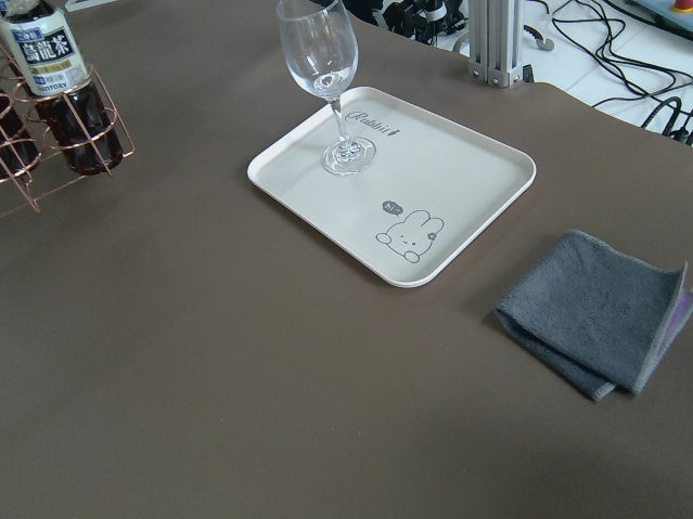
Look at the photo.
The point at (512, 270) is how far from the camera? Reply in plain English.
Its depth is about 483 mm.
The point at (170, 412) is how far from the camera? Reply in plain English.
Its depth is about 468 mm.
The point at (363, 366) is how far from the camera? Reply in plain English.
Its depth is about 454 mm.
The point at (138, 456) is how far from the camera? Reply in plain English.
Its depth is about 447 mm.
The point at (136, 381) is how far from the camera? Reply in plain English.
Its depth is about 497 mm.
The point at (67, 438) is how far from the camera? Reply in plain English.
Its depth is about 474 mm.
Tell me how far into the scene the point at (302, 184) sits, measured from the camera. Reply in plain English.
Looks like 623 mm.
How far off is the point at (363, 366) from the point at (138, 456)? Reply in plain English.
My estimate is 216 mm.
